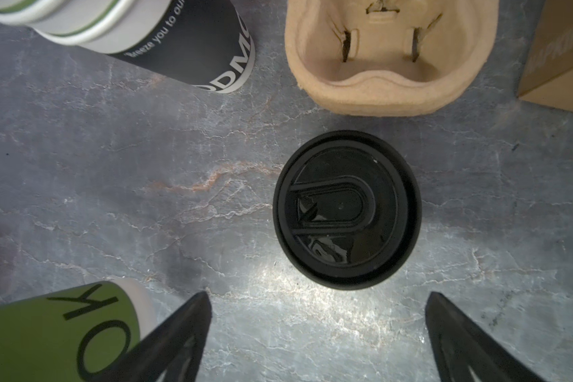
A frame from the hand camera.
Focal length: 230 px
Input: If the end effector should aim straight at the black lid near (346, 200), what in-plane move is needed? Answer in a sentence.
Output: Pointing the fingers straight at the black lid near (346, 200) calls for a shift of 1.8 cm right and 1.6 cm up.
Input: To grab the green cup near (61, 334), do I steer left or right? Answer in a sentence.
Output: To center on the green cup near (61, 334), the arm must translate left.
Input: What is the forward (approach-axis) distance from the jaw tips to the green cup near (61, 334)? Answer in a sentence.
Output: Along where the gripper points, the separation between its tips and the green cup near (61, 334) is 1.5 cm.
Input: Is the black lid near (346, 200) still farther away than 3 cm along the line the tool tip is pointing?
Output: yes
